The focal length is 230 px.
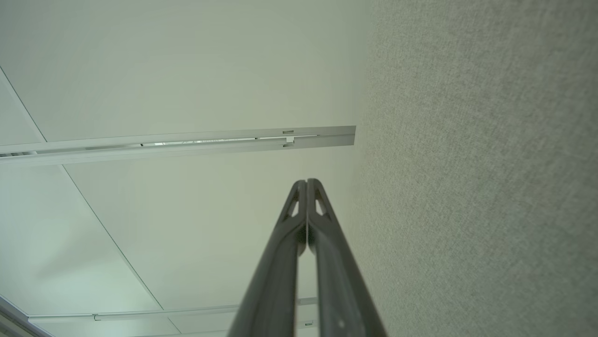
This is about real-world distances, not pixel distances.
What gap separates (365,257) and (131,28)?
0.750 meters

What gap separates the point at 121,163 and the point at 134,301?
82.3cm

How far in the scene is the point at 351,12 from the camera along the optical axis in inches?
22.55

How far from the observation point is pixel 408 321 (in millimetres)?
241

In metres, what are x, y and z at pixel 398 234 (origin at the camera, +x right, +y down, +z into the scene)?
(0.112, 0.072, 0.252)

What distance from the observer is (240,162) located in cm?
79.2

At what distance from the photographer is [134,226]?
89.6cm

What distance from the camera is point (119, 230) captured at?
90.0 cm

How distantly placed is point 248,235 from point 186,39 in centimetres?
74.4

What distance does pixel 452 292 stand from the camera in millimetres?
176

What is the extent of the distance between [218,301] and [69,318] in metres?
0.810

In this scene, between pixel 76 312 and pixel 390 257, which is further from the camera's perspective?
pixel 76 312

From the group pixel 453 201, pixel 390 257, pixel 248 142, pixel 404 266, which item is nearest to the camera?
pixel 453 201

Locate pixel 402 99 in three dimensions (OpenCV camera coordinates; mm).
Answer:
(109, -72, 236)

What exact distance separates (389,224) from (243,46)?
56.6 cm

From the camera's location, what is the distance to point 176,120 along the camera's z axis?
0.700 m

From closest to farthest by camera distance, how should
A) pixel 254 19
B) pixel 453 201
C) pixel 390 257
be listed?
pixel 453 201, pixel 390 257, pixel 254 19

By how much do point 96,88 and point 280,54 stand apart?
1.738 feet

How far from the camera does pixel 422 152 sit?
0.674ft

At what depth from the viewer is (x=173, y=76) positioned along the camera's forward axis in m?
0.630

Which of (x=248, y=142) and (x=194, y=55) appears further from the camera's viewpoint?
(x=248, y=142)

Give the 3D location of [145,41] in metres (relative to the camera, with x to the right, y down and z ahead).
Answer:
(-0.394, -0.331, 0.580)
